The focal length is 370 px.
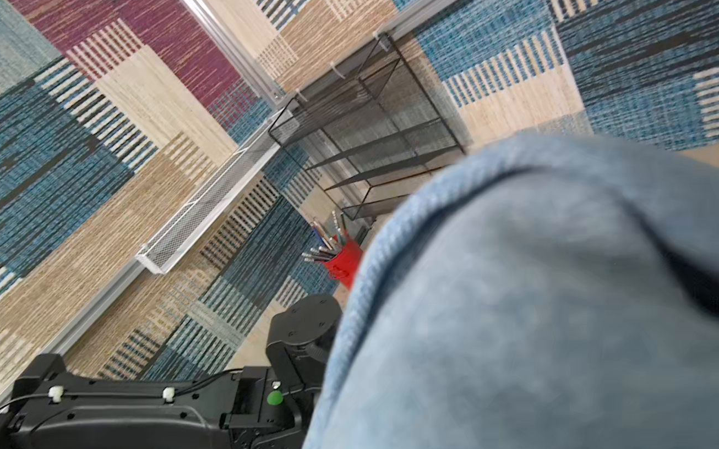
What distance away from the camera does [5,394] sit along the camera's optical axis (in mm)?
623

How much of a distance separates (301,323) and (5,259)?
0.64 m

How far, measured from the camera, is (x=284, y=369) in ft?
1.08

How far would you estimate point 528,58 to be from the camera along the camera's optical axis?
2.076ft

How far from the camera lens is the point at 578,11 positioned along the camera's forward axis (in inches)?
21.72

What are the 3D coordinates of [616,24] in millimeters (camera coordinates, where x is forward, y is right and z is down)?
(539, 372, -268)

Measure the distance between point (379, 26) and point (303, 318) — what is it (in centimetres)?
58.8

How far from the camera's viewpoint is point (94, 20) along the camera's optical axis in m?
0.77

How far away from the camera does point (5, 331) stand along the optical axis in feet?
2.08

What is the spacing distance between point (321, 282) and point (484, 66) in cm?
65.4

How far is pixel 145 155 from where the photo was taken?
0.80 m

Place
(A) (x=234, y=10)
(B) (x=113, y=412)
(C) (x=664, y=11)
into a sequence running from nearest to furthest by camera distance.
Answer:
(B) (x=113, y=412) < (C) (x=664, y=11) < (A) (x=234, y=10)

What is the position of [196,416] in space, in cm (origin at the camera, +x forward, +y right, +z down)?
(34.1, -15.1, 16.8)

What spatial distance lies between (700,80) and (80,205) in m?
1.05

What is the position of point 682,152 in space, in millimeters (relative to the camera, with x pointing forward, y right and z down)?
(592, 524, -108)

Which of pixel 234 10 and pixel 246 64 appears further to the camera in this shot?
pixel 246 64

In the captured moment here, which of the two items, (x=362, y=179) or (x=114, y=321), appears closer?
(x=114, y=321)

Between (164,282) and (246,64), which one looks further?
(246,64)

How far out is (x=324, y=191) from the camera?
3.576 feet

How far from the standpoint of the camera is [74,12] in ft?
2.46

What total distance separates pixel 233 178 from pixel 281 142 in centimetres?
13.6

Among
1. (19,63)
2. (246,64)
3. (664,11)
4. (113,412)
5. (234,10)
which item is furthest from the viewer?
(246,64)

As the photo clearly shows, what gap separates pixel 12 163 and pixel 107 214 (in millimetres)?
155
